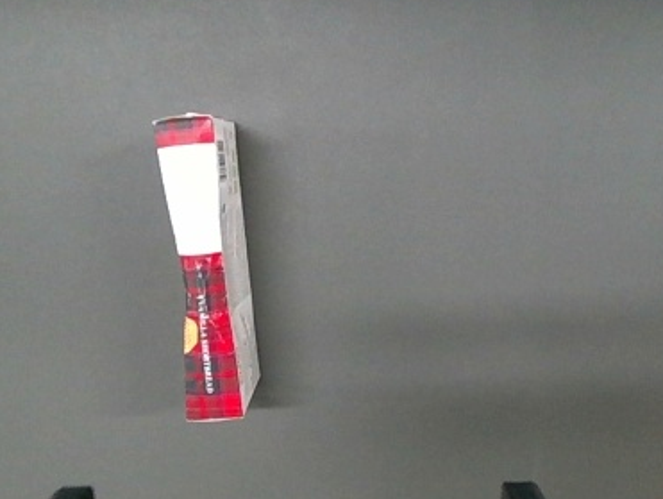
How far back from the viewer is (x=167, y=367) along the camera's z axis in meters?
0.560

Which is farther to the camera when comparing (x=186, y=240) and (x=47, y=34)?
(x=47, y=34)

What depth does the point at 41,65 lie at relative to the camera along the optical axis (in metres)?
0.515

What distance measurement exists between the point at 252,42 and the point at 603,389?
383mm

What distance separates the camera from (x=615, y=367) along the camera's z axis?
1.788 feet

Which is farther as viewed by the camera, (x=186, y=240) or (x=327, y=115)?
(x=327, y=115)

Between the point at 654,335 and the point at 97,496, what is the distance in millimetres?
488

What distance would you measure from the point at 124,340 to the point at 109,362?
0.071 feet

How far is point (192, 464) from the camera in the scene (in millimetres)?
564

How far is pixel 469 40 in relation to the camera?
1.664 feet

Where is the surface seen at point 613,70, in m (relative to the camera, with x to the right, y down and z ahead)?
(0.208, -0.131, 0.508)

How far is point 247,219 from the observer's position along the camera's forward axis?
53.1cm

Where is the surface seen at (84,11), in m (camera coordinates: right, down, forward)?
(-0.179, -0.172, 0.509)

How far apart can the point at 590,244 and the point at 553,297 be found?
0.164 feet

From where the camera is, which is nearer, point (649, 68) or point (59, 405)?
point (649, 68)

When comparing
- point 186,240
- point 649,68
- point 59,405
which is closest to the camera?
point 186,240

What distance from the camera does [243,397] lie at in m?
0.512

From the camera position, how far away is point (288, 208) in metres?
0.528

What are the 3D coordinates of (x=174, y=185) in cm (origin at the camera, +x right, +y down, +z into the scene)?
(-10.1, -4.1, 45.1)

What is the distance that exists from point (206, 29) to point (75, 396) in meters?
0.303

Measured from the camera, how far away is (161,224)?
537mm

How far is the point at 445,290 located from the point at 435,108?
0.139 m

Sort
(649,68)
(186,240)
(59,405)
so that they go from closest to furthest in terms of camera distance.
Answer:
(186,240) → (649,68) → (59,405)
